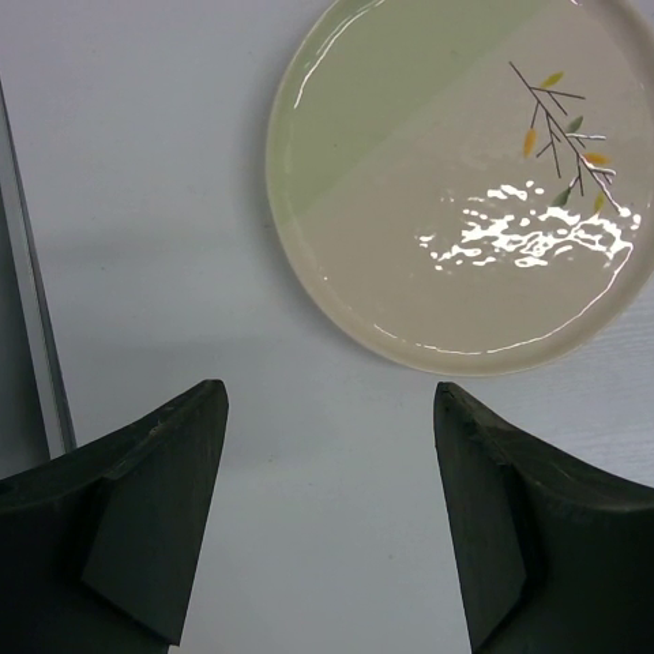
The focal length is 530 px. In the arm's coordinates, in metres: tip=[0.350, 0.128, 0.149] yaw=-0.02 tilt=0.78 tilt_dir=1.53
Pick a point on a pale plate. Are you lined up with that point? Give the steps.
Pale plate: pixel (470, 244)
Going straight down, the gripper lands at: (333, 336)
Offset right in the picture ≈ 0.070 m
Offset up in the picture ≈ 0.049 m
Picture right, in the arm's axes = (cos(yaw), sin(yaw)) = (cos(-0.02), sin(-0.02)) = (1.000, -0.020)
Picture up, in the arm's axes = (-sin(yaw), cos(yaw)) = (0.020, 1.000)
Move = offset right · picture right + offset up · picture up = 0.070 · (1.000, -0.020) + 0.049 · (0.020, 1.000) = (0.071, 0.048) m
New position = tip + move = (0.350, 0.128) + (0.071, 0.048) = (0.421, 0.176) m
Distance to move = √(0.071² + 0.048²) = 0.086 m
Lined up (within 0.02 m)? 0.086 ≥ 0.02, so no
